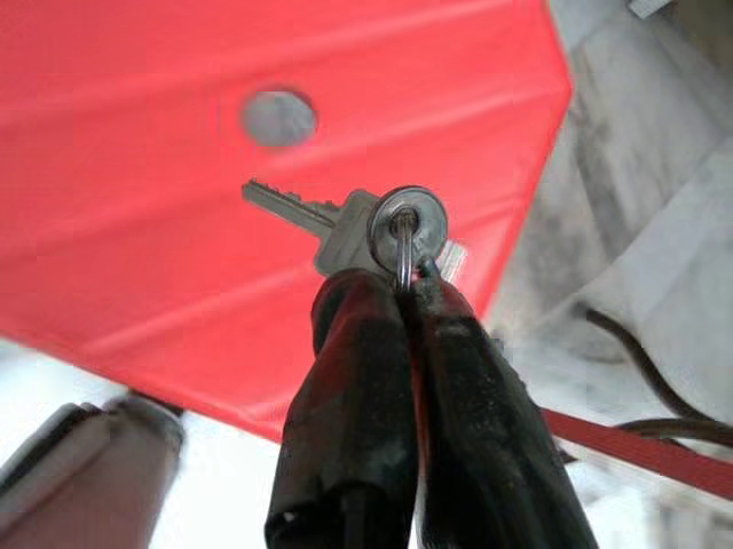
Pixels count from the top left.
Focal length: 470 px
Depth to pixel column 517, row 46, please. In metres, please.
approximately 0.255 m
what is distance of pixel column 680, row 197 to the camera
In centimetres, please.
approximately 85.7 cm
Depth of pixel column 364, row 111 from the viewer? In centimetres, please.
approximately 23.5 cm
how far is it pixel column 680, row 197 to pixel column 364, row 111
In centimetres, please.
approximately 85.8 cm
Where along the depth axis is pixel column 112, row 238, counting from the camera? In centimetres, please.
approximately 20.1 cm
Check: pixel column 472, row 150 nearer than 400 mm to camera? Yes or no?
yes
